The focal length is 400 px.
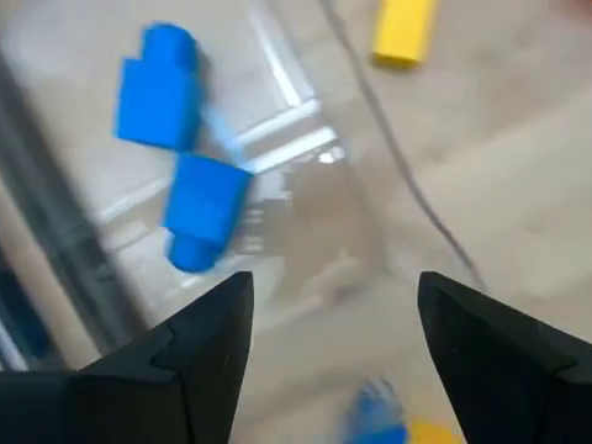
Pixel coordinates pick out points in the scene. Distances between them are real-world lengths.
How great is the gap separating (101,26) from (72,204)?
10.0 centimetres

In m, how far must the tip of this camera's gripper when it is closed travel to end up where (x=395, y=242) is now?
0.128

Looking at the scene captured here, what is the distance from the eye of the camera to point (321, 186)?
0.225 metres

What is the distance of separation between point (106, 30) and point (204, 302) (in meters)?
0.203

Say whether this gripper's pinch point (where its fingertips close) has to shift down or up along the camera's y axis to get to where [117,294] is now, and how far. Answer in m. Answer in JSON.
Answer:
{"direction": "down", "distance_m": 0.021}

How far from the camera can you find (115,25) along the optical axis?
0.220m

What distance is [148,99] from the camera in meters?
0.189

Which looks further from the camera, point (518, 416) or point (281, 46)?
point (281, 46)

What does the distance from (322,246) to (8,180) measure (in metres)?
0.173

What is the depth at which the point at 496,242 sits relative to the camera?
0.226 meters

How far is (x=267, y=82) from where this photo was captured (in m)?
0.221

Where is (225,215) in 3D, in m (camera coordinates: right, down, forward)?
(-0.034, -0.003, 0.193)

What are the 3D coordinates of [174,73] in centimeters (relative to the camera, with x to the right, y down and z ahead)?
(-5.7, -7.0, 18.8)

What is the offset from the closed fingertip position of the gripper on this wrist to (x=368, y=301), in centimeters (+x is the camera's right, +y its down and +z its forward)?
(3.2, 2.6, 12.3)

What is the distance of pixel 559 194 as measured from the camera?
0.729 ft

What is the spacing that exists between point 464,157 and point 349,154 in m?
0.064

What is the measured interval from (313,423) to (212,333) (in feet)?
0.655

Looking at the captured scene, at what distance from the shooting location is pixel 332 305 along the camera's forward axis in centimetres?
23.3

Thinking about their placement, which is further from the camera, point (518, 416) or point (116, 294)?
point (116, 294)

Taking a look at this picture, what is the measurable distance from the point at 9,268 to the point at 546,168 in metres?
0.312

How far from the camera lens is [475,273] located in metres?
0.229

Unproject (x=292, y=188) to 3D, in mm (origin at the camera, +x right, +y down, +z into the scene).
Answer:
(-2, -19, 225)

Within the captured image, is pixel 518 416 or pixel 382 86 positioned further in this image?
pixel 382 86

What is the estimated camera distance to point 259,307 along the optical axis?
0.235 meters

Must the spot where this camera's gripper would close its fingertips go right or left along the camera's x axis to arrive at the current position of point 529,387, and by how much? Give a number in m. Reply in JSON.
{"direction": "right", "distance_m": 0.026}
